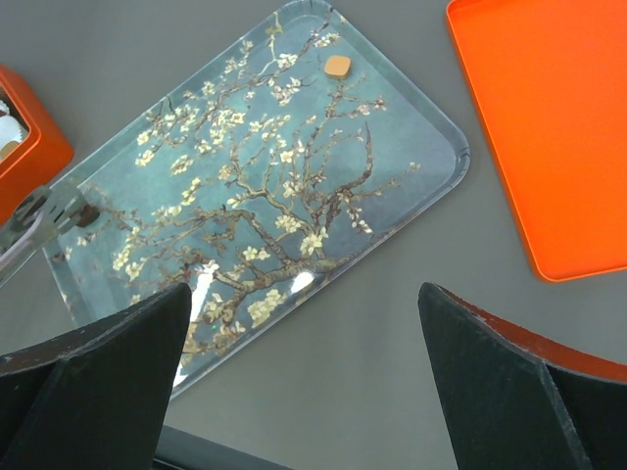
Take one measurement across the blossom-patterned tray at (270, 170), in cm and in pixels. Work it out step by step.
Physical size ≈ 44.8 cm
Edge pixels: (76, 321), (400, 71)
Apparent size = √((400 - 76)² + (321 - 71)²) = 409 px
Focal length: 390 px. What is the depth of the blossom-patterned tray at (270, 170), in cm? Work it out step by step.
Distance from the camera = focal length × physical size / apparent size = 390 × 44.8 / 409 = 42.7 cm
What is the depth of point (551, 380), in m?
0.068
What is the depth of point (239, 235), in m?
0.413
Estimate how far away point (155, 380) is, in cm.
11.5
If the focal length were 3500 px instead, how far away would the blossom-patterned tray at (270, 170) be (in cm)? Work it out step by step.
Distance from the camera = focal length × physical size / apparent size = 3500 × 44.8 / 409 = 383.4 cm
